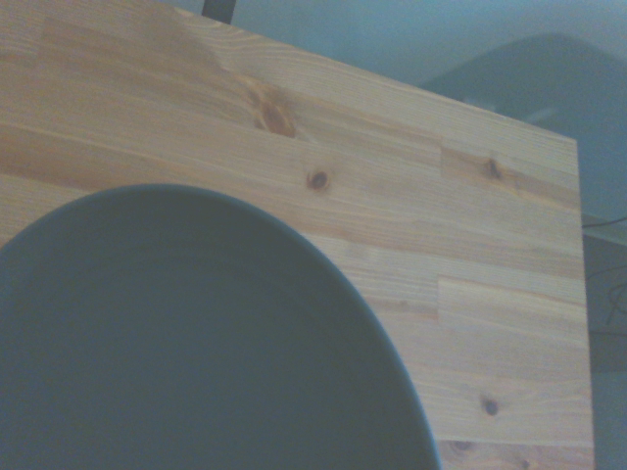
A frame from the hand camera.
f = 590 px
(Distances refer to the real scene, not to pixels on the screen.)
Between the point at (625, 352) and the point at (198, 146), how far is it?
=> 57 in.
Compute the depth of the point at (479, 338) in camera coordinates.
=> 21 in.
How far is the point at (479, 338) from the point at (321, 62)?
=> 11 in.
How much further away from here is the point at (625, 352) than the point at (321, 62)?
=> 40 in.
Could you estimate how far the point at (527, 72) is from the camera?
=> 40 in.
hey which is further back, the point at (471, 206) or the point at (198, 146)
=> The point at (471, 206).
